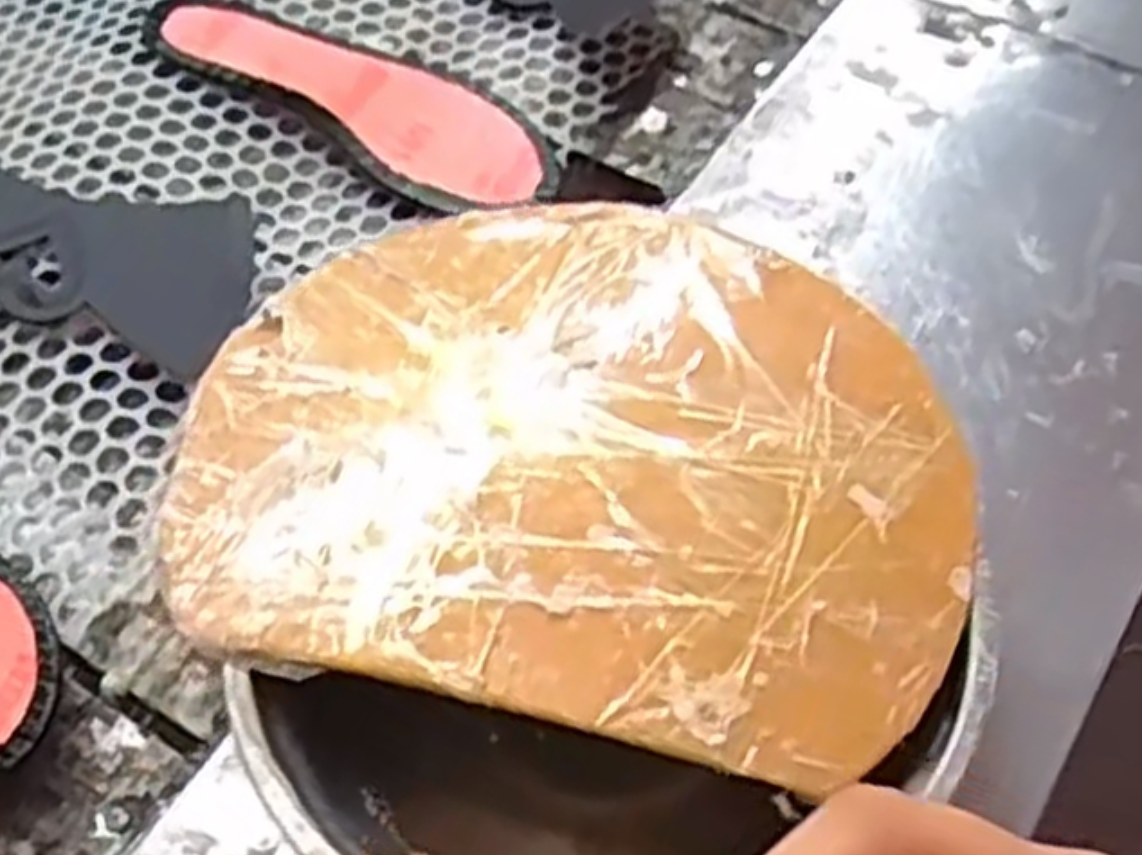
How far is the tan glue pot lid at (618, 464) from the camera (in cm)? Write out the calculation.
Endpoints: (191, 397), (973, 592)
Actual size ≈ 25.5 cm
Apparent size = √((973 − 191)² + (592 − 397)²) = 806 px
Focal length ≈ 1310 px
Depth = focal length × actual size ÷ apparent size = 1310 × 25.5 ÷ 806 = 41.4 cm
